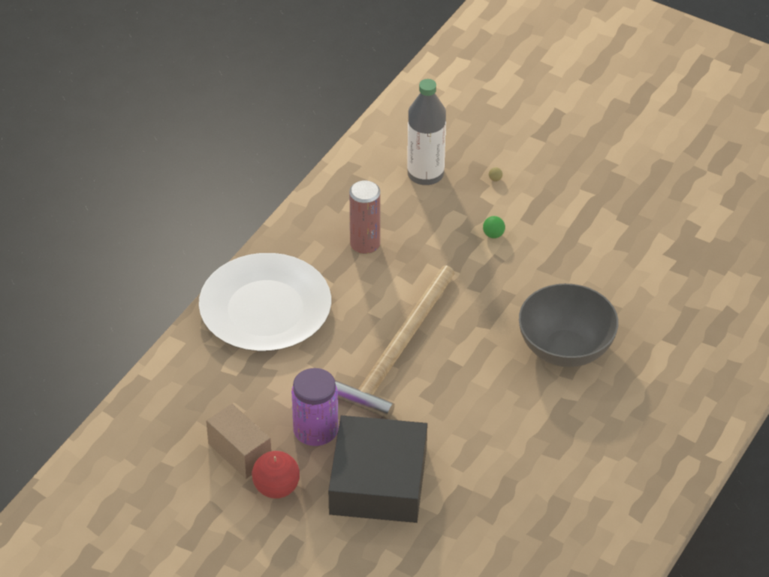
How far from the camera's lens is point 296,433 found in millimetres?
3365

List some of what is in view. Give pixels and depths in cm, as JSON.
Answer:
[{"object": "jar", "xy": [315, 406], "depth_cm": 329.5}, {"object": "box", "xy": [237, 439], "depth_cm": 330.2}]

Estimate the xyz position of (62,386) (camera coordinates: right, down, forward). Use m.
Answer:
(-0.654, 0.199, 4.269)

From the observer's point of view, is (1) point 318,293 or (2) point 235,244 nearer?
(1) point 318,293

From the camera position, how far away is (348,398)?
3.41 metres

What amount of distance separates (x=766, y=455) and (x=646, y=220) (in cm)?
69.2

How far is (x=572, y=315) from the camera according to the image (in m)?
3.54

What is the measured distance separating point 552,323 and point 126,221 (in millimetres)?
1364

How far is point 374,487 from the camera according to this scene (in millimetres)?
3234

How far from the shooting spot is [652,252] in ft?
12.02

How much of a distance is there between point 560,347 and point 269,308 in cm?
49.7

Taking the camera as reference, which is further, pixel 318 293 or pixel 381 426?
pixel 318 293

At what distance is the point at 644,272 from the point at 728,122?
0.42 meters

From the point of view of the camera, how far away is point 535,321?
352.4cm

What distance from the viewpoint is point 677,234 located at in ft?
12.12

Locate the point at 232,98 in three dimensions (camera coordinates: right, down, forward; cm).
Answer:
(-35.2, -43.8, 486.0)

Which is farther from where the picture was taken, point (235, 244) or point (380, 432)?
point (235, 244)

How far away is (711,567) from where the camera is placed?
3.97 meters
